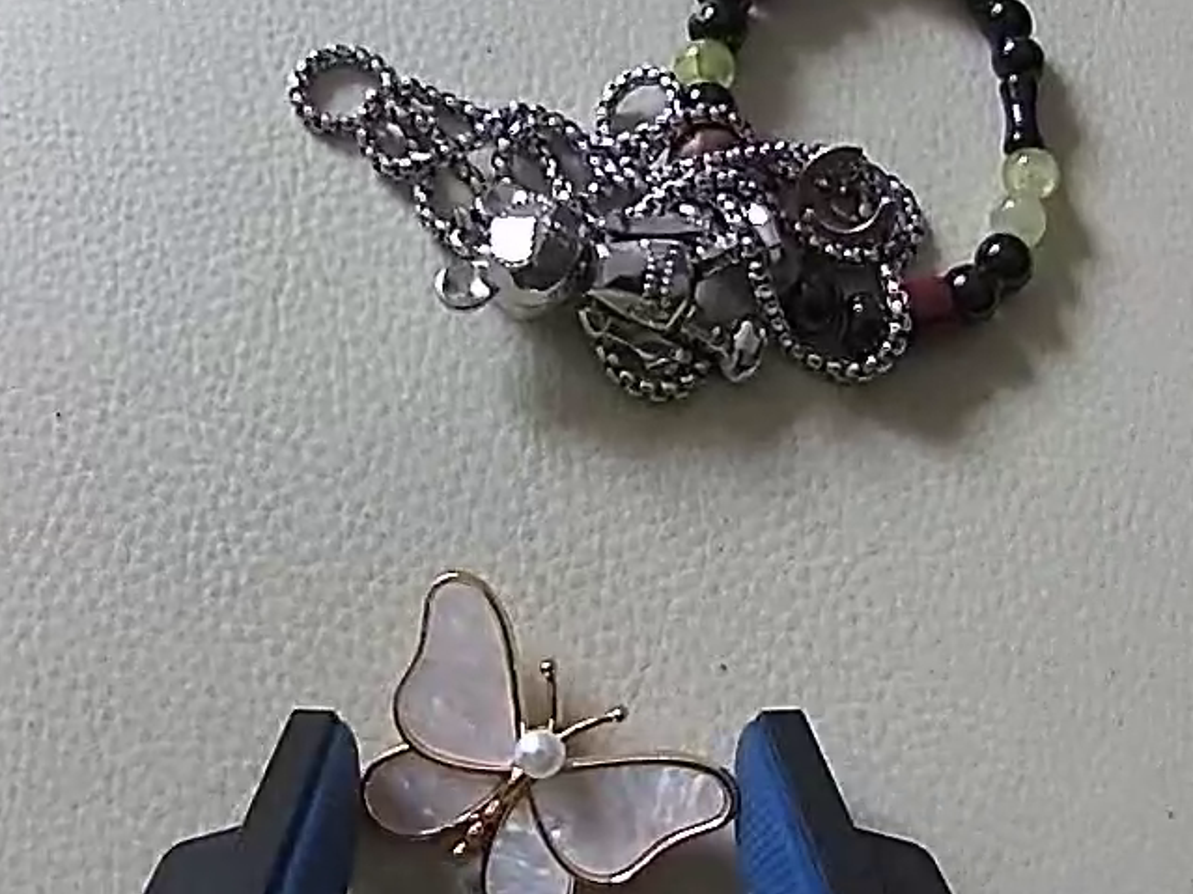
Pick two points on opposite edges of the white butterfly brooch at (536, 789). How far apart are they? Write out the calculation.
Real size ≈ 3.4 cm
Edges: (399, 681), (639, 871)
Size in pixels = √((639 - 399)² + (871 - 681)²) = 306 px
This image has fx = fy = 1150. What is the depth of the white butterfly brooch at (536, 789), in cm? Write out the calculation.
Depth = focal length × real size / size in pixels = 1150 × 3.4 / 306 = 12.8 cm
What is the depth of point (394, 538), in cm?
13.0
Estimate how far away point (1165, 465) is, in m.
0.136
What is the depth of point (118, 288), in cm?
13.6
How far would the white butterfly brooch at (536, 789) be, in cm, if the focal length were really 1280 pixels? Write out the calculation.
Depth = focal length × real size / size in pixels = 1280 × 3.4 / 306 = 14.2 cm
